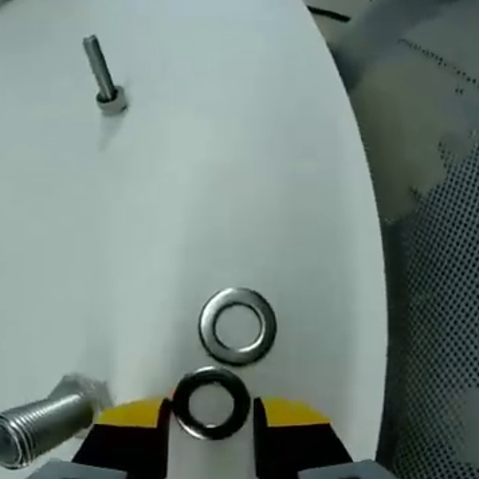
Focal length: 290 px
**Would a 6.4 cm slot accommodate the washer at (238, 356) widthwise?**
Yes.

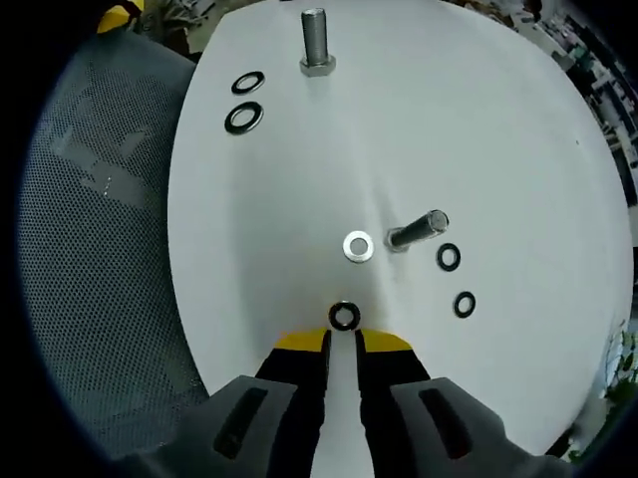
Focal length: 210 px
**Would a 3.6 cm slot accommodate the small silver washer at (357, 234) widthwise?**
Yes.

